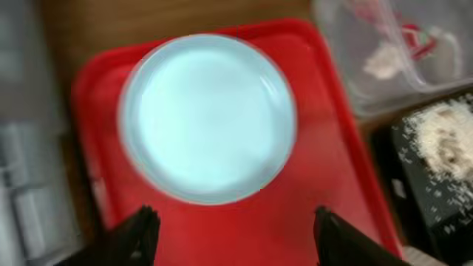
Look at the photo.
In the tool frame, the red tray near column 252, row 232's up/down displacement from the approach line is 0.143 meters down.
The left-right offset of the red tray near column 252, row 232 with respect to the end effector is 0.017 meters right.
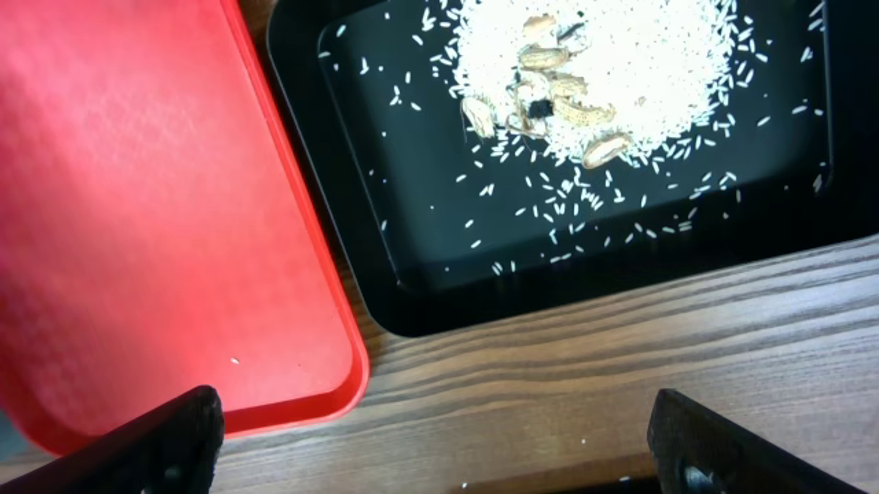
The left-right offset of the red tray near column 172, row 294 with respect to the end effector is 0.181 meters left.
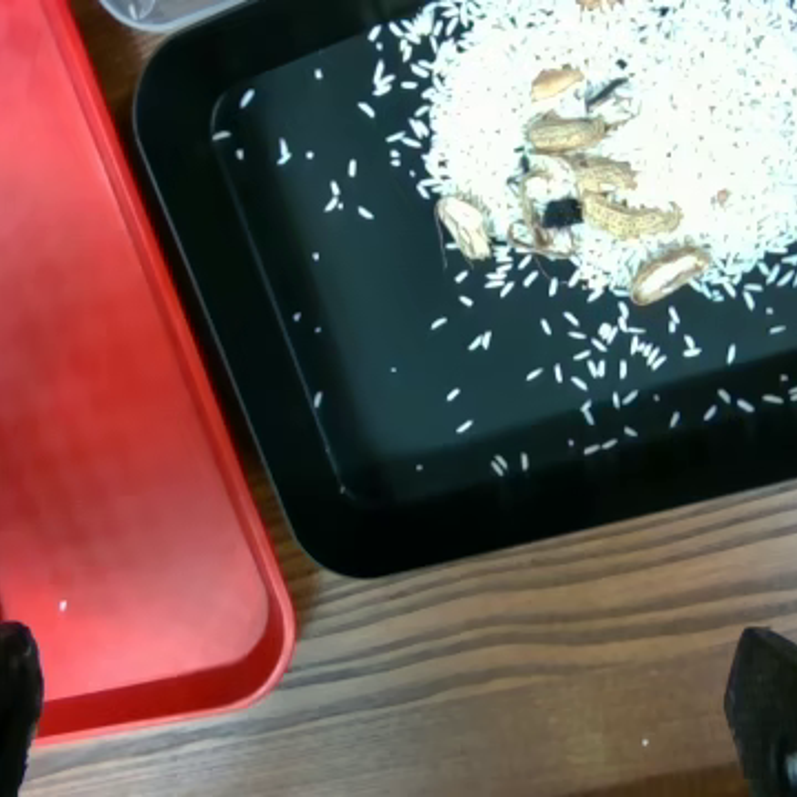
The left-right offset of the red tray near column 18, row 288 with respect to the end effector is 0.143 meters left.
